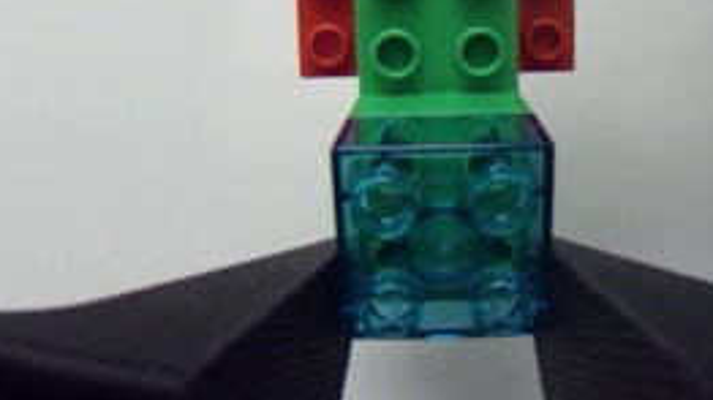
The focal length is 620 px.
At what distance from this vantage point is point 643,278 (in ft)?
0.23

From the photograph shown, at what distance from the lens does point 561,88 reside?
0.23 meters

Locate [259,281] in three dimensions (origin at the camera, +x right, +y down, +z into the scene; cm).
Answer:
(-1.2, 1.0, 7.7)

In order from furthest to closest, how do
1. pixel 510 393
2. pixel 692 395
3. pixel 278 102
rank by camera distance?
pixel 278 102 > pixel 510 393 > pixel 692 395

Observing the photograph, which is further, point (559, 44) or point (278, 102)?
point (278, 102)

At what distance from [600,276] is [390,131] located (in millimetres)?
43

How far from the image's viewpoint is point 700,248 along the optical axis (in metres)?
0.21

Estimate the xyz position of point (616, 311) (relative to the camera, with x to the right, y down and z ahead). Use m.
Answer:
(0.027, 0.012, 0.060)

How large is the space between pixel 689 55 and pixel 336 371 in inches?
8.16

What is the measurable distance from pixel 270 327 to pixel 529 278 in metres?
0.04

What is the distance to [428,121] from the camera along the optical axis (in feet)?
0.33

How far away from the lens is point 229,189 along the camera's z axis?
23.8 centimetres

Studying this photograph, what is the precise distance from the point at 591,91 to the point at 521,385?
0.380 feet

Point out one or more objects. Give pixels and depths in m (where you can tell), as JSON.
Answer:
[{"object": "red brick", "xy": [325, 9], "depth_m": 0.131}, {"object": "clear blue brick", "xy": [444, 229]}]

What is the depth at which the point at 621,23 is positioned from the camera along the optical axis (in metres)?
0.23

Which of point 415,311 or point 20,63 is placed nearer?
point 415,311

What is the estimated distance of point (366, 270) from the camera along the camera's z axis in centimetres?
9.3

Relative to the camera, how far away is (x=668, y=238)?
0.685 ft
